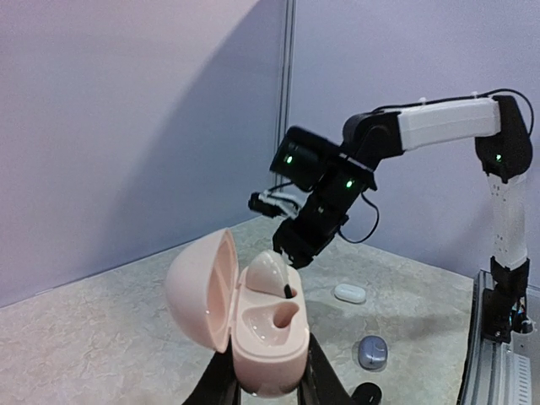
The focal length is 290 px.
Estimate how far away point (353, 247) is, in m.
0.785
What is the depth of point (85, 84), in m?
0.466
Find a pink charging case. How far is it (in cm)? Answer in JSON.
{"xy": [213, 307], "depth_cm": 6.7}
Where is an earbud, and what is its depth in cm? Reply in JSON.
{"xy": [267, 276], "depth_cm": 8.7}
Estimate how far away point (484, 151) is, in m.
0.368
